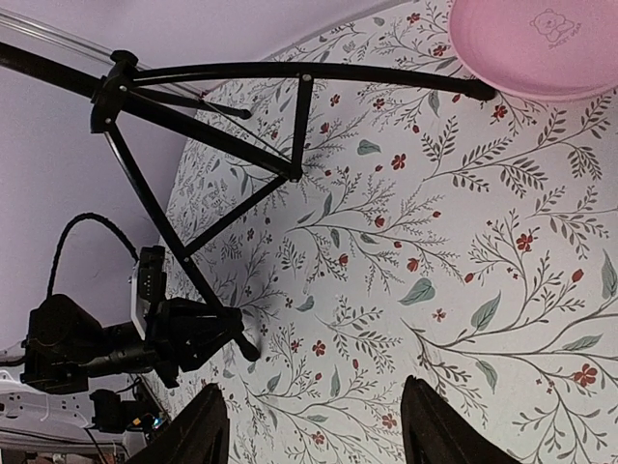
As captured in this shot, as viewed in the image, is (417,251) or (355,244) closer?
(417,251)

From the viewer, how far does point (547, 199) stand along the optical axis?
0.648ft

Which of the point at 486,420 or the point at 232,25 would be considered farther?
the point at 232,25

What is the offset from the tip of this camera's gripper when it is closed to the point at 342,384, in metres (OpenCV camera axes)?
(0.029, 0.094, 0.196)

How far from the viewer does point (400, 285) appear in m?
0.27

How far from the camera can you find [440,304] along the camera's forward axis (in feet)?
0.80

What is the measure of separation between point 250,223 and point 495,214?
0.33 m

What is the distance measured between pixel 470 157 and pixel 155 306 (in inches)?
12.89

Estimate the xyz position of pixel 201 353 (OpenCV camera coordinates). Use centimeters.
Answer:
(-11.9, 13.5, 33.1)

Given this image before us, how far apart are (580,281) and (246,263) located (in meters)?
0.39

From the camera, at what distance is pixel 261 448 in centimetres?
34.2

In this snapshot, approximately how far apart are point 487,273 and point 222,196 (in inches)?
17.14

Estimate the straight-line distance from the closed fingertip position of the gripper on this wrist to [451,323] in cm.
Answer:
17.7

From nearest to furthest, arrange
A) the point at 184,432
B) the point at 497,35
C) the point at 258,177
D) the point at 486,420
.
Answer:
the point at 184,432 < the point at 486,420 < the point at 497,35 < the point at 258,177

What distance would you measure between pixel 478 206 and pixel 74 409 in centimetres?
69.6

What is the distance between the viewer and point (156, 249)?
29.5cm

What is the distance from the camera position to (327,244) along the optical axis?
1.135 ft

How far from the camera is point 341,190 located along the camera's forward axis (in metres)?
0.35

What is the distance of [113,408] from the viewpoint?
0.51 metres

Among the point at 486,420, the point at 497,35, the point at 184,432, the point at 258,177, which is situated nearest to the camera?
the point at 184,432

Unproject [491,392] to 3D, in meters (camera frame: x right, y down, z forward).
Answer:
(0.132, 0.118, 0.194)

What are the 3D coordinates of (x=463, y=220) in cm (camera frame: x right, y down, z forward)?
(12.3, -0.8, 24.4)

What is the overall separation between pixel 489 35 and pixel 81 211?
2.757 feet

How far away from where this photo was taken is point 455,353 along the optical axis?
0.733 ft

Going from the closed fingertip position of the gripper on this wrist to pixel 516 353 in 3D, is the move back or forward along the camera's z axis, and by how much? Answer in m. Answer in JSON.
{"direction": "forward", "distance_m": 0.097}

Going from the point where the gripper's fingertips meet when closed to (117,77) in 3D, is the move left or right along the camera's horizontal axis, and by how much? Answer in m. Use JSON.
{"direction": "left", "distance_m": 0.148}

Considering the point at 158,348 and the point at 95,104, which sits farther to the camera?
the point at 158,348
